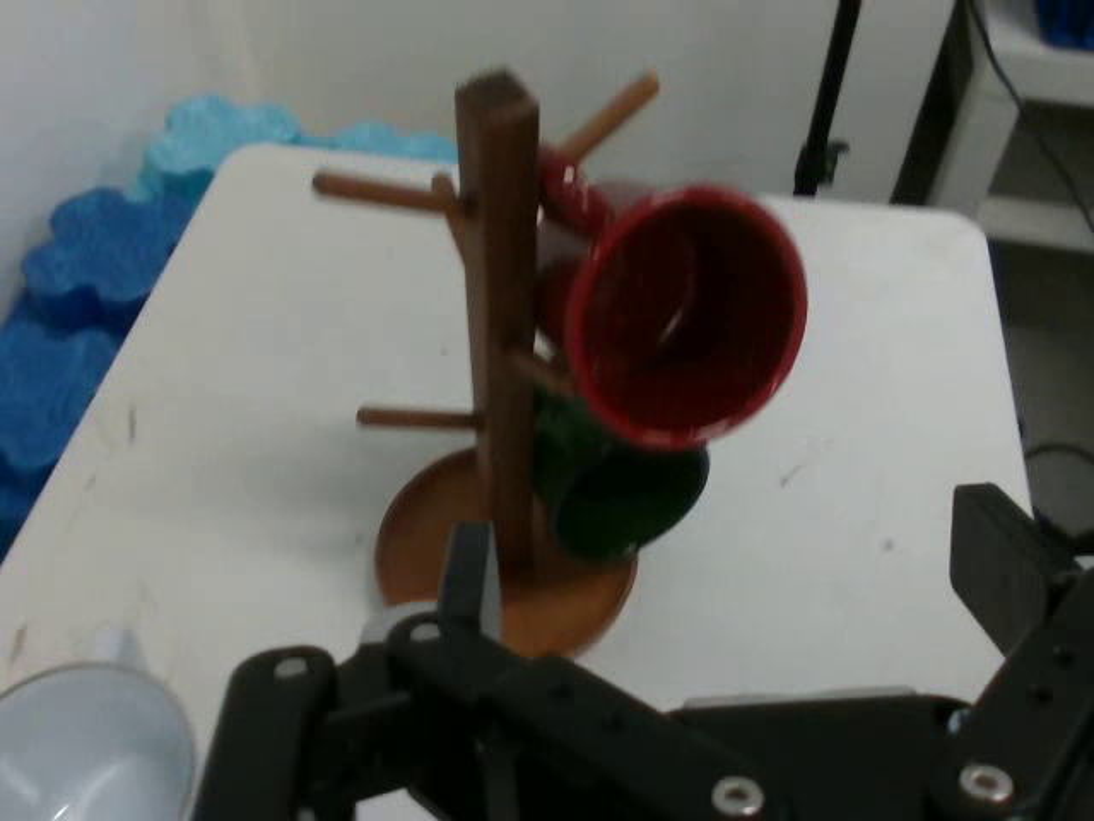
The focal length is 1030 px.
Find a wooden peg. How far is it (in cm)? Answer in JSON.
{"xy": [643, 89], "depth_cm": 38.5}
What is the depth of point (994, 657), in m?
0.57
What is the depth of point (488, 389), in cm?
45.7
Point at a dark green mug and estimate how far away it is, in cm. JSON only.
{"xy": [612, 495], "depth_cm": 55.3}
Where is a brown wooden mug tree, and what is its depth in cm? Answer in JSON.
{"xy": [559, 599], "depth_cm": 57.0}
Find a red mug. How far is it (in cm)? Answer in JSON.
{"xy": [674, 317], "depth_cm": 48.2}
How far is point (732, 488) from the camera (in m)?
0.64
